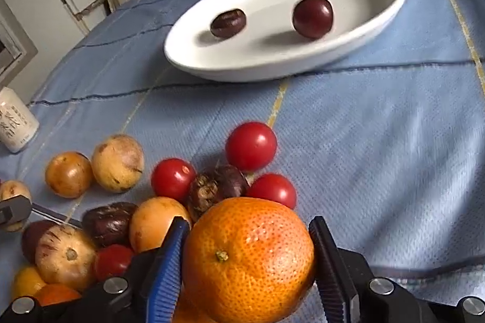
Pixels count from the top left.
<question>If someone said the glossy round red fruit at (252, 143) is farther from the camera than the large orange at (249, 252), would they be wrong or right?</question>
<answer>right</answer>
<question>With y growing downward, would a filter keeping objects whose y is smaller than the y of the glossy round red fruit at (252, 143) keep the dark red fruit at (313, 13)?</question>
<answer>yes</answer>
